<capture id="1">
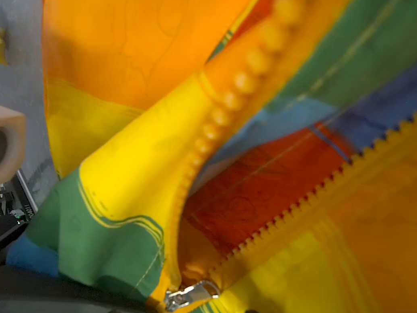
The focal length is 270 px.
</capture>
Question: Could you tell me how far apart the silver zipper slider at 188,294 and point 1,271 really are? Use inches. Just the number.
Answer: 3.5

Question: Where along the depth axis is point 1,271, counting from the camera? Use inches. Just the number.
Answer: 4.5

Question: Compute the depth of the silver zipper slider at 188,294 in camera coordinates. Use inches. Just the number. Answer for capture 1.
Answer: 4.1

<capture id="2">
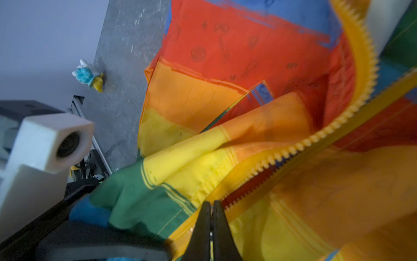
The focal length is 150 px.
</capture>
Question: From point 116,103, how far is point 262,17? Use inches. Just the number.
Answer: 12.5

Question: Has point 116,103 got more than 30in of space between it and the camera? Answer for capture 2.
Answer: No.

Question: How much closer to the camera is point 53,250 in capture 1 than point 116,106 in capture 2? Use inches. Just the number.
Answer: 7.7

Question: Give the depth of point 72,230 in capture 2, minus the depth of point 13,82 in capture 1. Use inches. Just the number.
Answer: -9.0

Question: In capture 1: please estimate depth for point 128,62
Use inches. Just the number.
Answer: 4.1

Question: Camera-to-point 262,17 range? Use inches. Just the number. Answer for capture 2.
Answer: 4.1

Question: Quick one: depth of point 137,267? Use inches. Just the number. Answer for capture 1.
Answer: 4.3

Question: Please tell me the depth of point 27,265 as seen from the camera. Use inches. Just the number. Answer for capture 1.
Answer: 4.6

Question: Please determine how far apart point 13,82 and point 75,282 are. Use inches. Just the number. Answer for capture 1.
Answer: 12.6

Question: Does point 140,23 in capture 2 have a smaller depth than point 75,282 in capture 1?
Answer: No.

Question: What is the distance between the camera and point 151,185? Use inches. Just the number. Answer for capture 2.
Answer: 4.5

